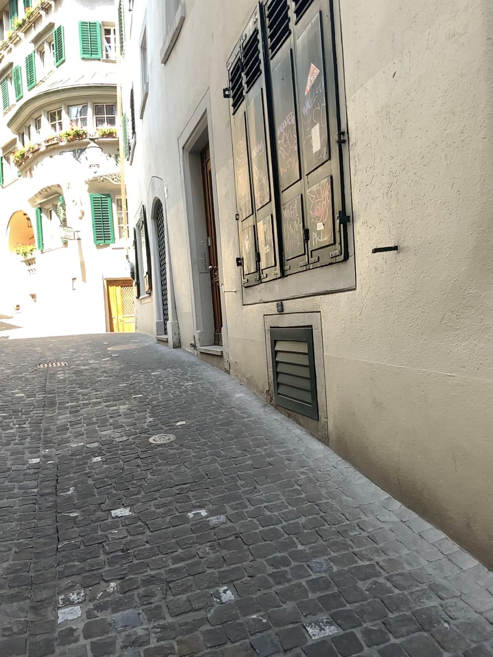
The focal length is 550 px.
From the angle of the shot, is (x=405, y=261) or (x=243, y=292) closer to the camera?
(x=405, y=261)

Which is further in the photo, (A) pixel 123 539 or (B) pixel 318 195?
(B) pixel 318 195

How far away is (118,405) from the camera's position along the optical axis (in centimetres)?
482

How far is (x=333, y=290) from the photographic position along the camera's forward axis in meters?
3.26

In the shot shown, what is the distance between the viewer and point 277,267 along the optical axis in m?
4.09

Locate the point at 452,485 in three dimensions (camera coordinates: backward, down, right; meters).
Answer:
(-2.31, 0.67, 0.86)

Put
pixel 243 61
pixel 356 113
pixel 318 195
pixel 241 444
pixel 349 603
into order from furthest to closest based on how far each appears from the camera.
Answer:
pixel 243 61, pixel 241 444, pixel 318 195, pixel 356 113, pixel 349 603

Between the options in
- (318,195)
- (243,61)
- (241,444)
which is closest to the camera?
(318,195)

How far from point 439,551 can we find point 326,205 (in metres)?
1.92

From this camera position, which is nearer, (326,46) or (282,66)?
(326,46)

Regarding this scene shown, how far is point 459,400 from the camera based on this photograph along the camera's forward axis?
7.27 ft

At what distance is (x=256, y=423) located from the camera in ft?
13.4

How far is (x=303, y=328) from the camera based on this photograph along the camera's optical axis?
379cm

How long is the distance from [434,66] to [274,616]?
2.16 metres

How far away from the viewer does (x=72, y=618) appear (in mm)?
2033

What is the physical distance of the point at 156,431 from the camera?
13.3 feet

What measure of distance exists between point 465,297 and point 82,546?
6.55ft

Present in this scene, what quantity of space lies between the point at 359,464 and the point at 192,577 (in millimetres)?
1252

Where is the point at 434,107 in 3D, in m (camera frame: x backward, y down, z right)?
(-2.18, -0.87, 0.74)

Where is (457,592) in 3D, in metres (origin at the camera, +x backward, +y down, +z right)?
(-2.03, 0.98, 0.77)

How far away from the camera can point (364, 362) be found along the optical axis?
2945mm

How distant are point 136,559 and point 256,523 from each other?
0.58m

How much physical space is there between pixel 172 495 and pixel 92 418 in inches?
70.0
